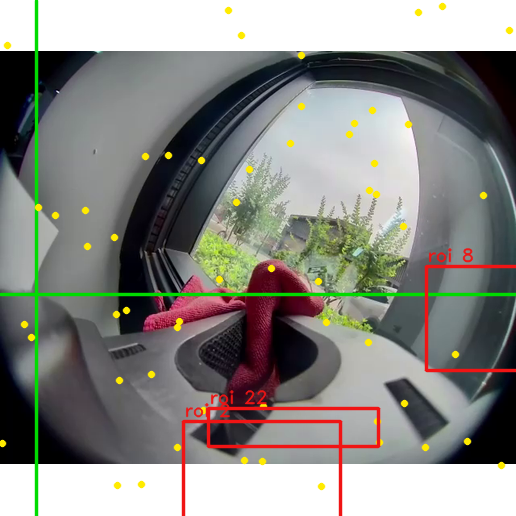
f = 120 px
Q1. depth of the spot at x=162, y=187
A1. 15.4 cm

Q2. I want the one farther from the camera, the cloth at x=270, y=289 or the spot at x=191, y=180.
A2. the spot at x=191, y=180

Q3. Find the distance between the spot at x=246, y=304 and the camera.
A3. 9.6 cm

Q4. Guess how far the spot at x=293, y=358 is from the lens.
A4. 6.7 cm

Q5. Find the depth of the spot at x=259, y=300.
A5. 9.2 cm

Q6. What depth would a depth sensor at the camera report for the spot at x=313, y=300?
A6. 9.5 cm

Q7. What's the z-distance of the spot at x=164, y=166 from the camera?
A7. 14.4 cm

